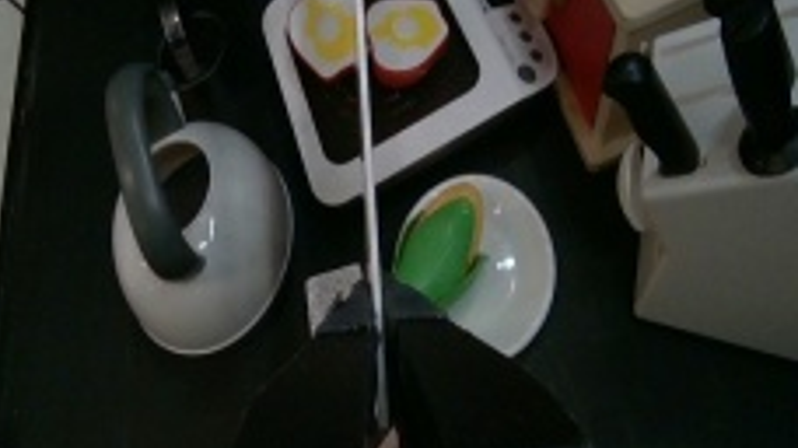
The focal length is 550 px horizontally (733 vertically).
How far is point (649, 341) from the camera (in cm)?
34.0
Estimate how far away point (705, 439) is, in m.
0.31
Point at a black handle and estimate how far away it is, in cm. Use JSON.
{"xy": [631, 78], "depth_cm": 22.3}
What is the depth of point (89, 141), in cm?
49.6
